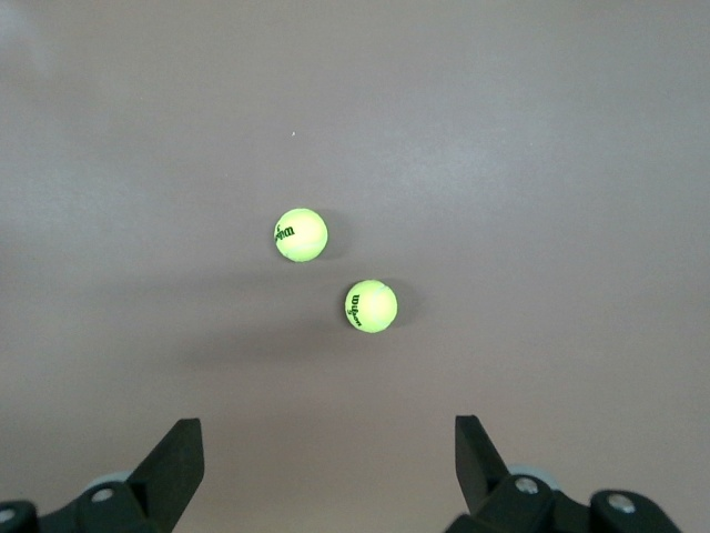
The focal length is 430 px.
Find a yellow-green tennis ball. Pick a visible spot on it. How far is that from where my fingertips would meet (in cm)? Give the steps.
Where the fingertips would meet: pixel (329, 424), depth ≈ 16.4 cm
Yellow-green tennis ball: pixel (302, 232), depth ≈ 52.6 cm
Forward = object depth − fingertip depth = 52.6 − 16.4 = 36.2 cm
Right of the fingertips ≈ -5.6 cm
Down from the fingertips ≈ -10.3 cm
Distance = √(forward² + right² + down²) = √(36.2² + (-5.6)² + (-10.3)²) = 38.1 cm
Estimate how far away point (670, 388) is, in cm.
60.2
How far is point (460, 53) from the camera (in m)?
0.554
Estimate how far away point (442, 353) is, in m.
0.606
